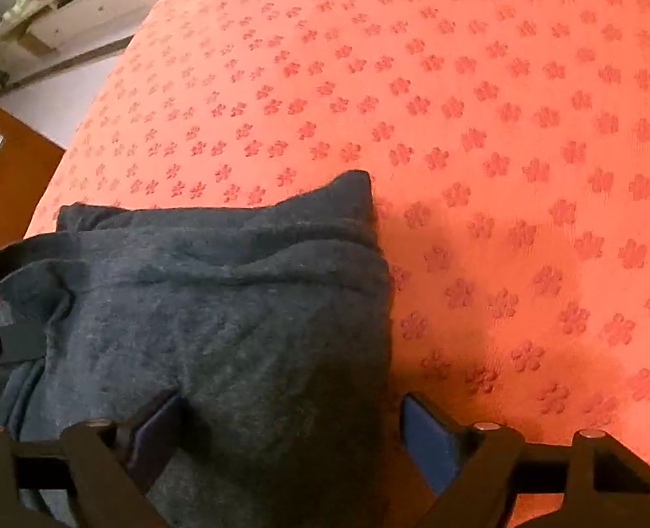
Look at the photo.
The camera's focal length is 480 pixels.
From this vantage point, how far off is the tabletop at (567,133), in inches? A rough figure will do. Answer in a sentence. The estimated depth of the tabletop at (567,133) from the camera is 7 in.
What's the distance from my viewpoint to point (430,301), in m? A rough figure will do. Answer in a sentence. From where the picture was taken, point (430,301) is about 0.18 m away.
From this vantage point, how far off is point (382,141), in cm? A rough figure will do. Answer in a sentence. From where the picture was taken, point (382,141) is about 23 cm away.
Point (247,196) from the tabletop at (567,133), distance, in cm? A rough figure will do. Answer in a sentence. Between point (247,196) and the tabletop at (567,133), the distance is 16 cm.
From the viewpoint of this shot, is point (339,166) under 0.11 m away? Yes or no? no
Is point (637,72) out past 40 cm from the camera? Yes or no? no
